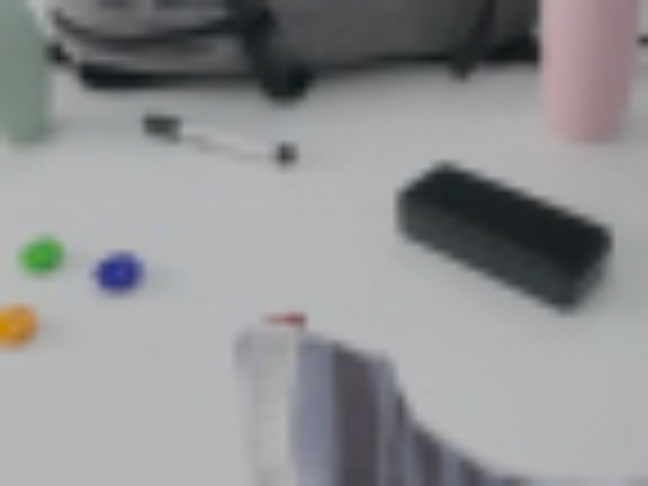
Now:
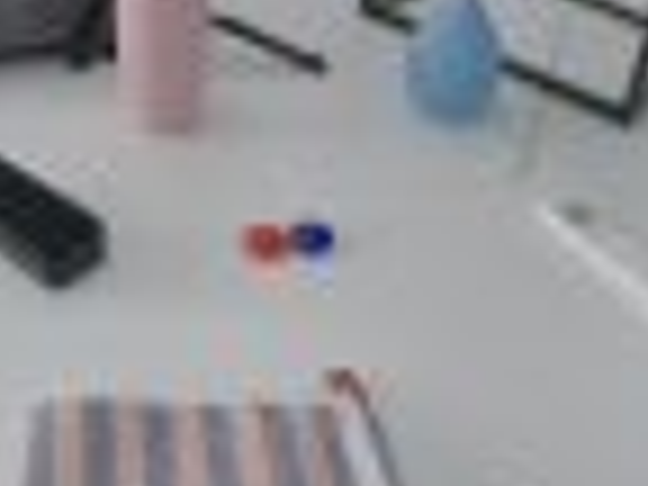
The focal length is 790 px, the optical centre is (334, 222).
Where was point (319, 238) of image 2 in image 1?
out of view
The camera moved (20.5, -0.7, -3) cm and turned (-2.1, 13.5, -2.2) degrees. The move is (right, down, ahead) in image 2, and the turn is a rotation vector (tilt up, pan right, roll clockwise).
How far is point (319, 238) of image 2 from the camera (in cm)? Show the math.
Same point in image 1: out of view, so can't triangulate
Depth ≈ 54.7 cm
